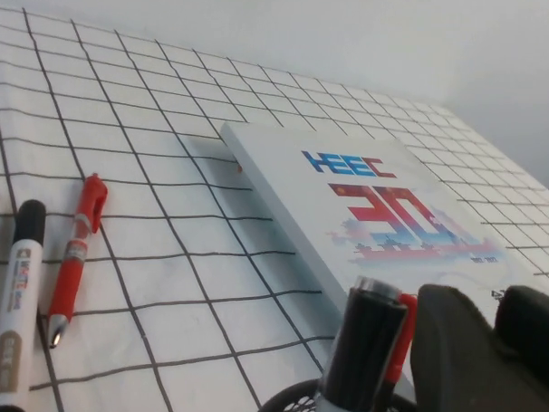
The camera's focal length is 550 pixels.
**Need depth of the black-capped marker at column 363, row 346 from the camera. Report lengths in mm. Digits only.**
144

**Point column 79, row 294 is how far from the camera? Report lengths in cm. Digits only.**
29.0

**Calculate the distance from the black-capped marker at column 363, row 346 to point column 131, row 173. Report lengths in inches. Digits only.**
11.6

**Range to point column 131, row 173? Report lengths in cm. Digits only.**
40.2

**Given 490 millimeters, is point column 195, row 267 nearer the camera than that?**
yep

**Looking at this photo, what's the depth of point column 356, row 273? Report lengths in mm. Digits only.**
356

